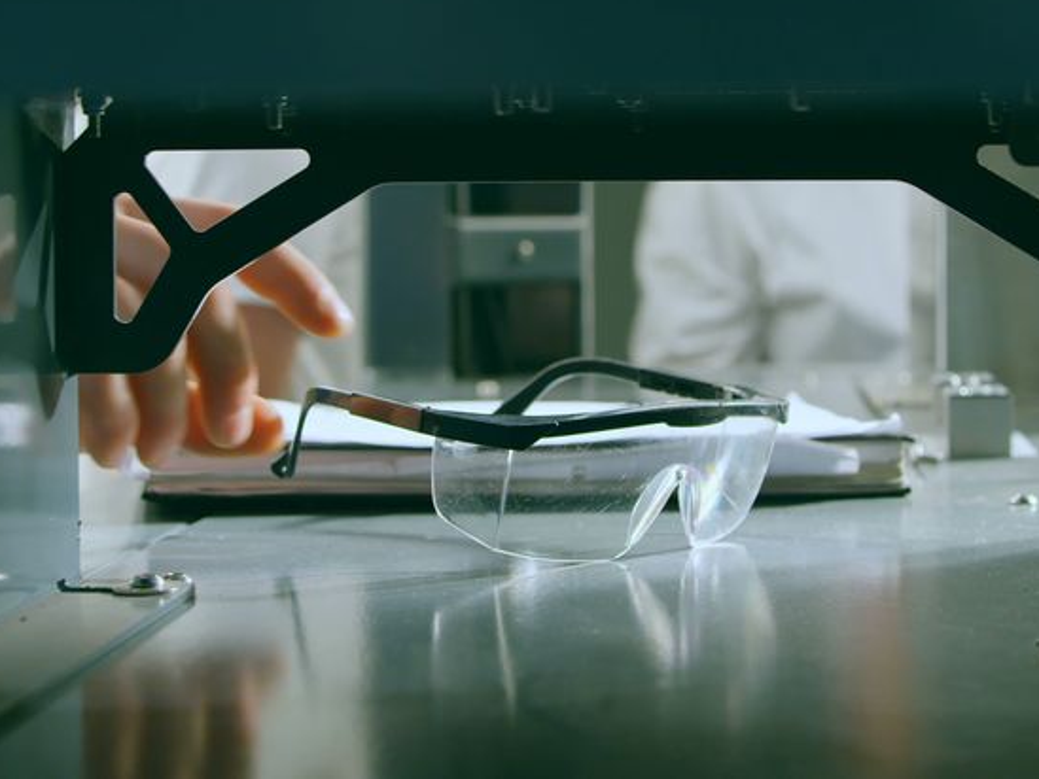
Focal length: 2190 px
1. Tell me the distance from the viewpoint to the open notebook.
about 803 mm
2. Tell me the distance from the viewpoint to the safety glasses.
about 709 mm
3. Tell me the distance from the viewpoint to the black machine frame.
about 591 mm
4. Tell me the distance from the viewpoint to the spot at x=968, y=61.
about 385 mm
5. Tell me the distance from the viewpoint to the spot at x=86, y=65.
about 390 mm
